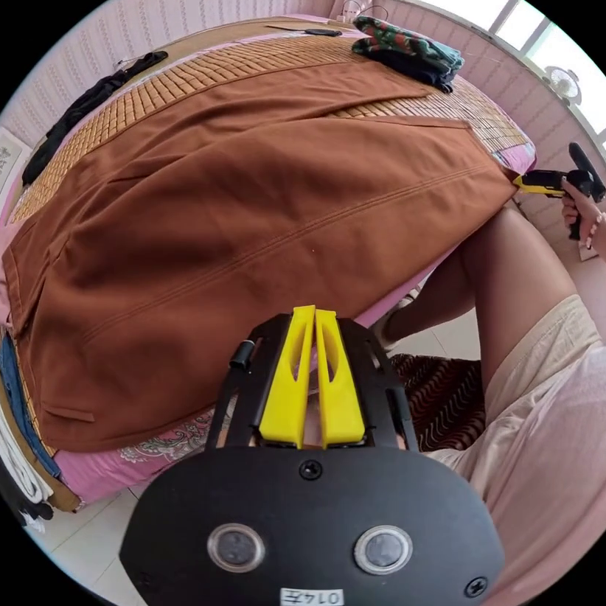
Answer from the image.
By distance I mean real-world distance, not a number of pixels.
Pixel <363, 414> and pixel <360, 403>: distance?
0.2 inches

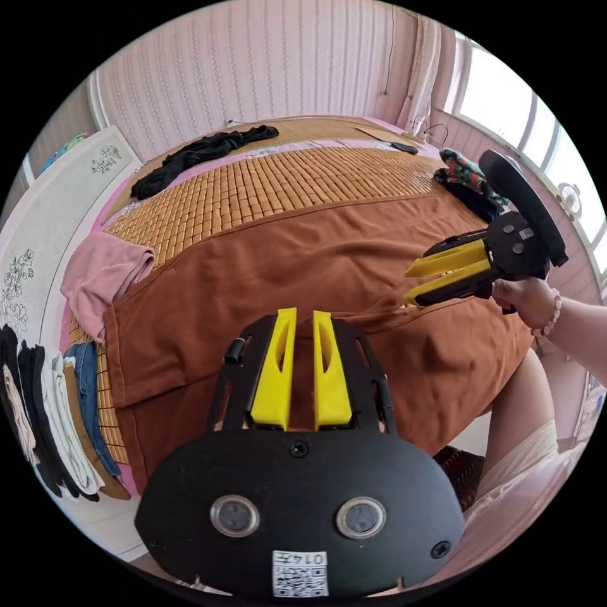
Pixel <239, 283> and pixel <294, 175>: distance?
14.9 inches

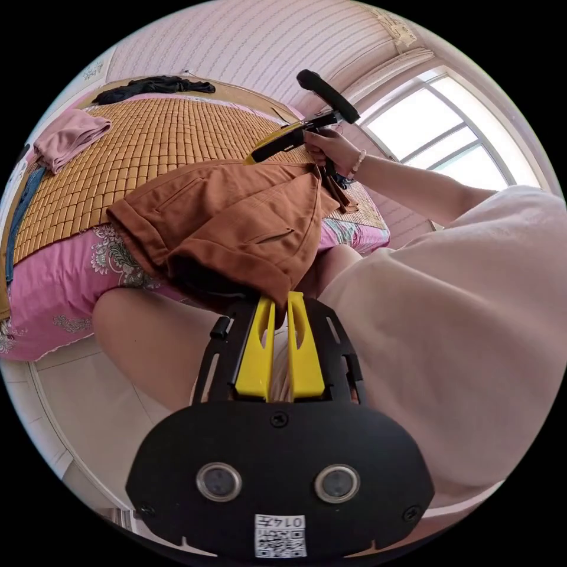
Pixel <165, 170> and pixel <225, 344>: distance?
16.0 inches

